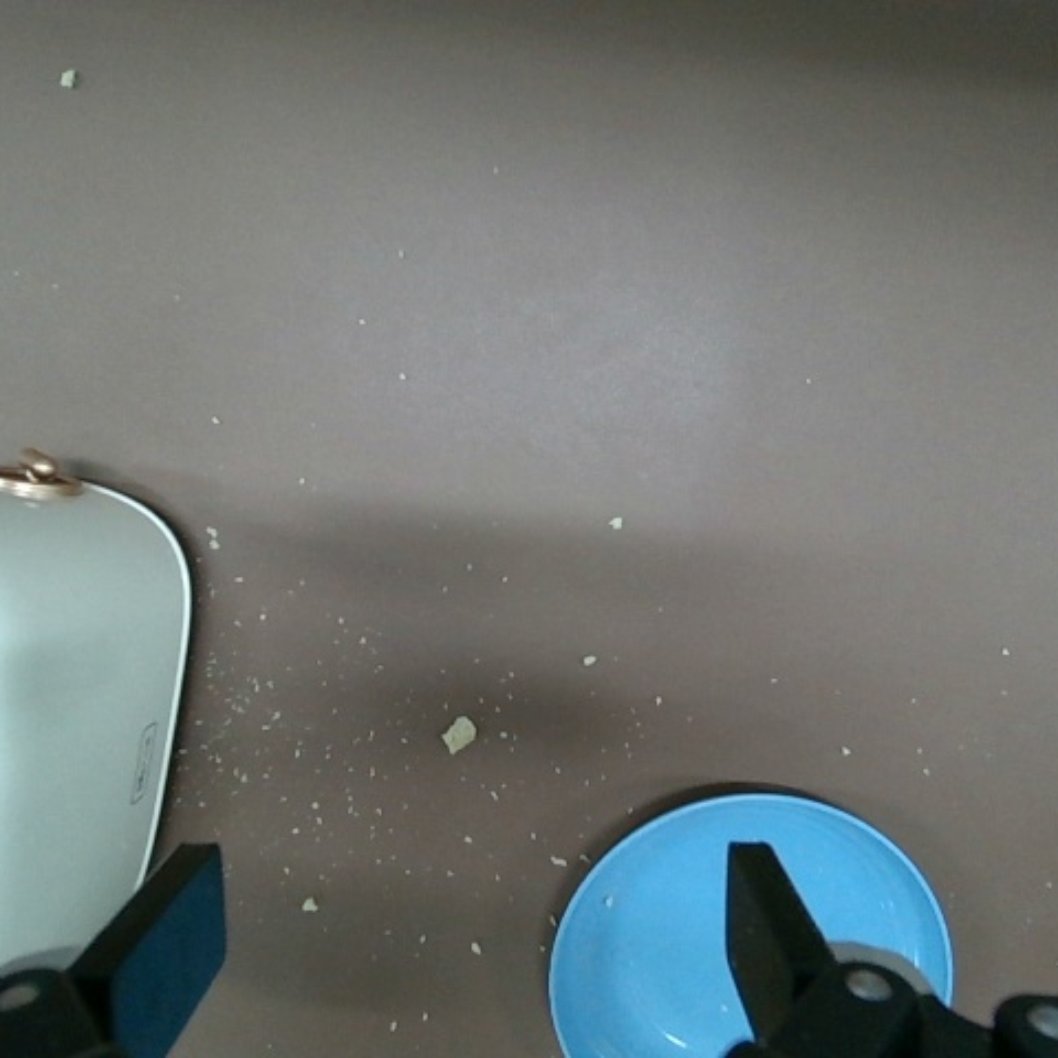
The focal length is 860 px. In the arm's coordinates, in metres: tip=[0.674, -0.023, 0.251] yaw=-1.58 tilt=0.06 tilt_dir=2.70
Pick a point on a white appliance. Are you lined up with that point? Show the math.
White appliance: pixel (7, 605)
Spot straight below the gripper: (525, 589)
Gap right in the picture: about -0.166 m
Gap up in the picture: about 0.025 m
Picture right, in the arm's axes = (cos(yaw), sin(yaw)) = (cos(-1.58), sin(-1.58)) = (-0.009, -1.000)
Picture up, in the arm's axes = (-sin(yaw), cos(yaw)) = (1.000, -0.009)
Move = gap right * picture right + gap up * picture up = -0.166 * (-0.009, -1.000) + 0.025 * (1.000, -0.009) = (0.026, 0.166) m
New position = tip + move = (0.674, -0.023) + (0.026, 0.166) = (0.700, 0.143) m
Length of the move = sqrt(0.026^2 + 0.166^2) = 0.168 m
Lined up (within 0.02 m)? 0.168 >= 0.02, so no
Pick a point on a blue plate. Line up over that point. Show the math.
Blue plate: pixel (640, 975)
Spot straight below the gripper: (525, 589)
Gap right in the picture: about 0.057 m
Gap up in the picture: about -0.201 m
Picture right, in the arm's axes = (cos(yaw), sin(yaw)) = (cos(-1.58), sin(-1.58)) = (-0.009, -1.000)
Picture up, in the arm's axes = (-sin(yaw), cos(yaw)) = (1.000, -0.009)
Move = gap right * picture right + gap up * picture up = 0.057 * (-0.009, -1.000) + (-0.201) * (1.000, -0.009) = (-0.202, -0.055) m
New position = tip + move = (0.674, -0.023) + (-0.202, -0.055) = (0.472, -0.078) m
Length of the move = sqrt((-0.202)^2 + (-0.055)^2) = 0.209 m
Already lined up (within 0.02 m)? 0.209 >= 0.02, so no
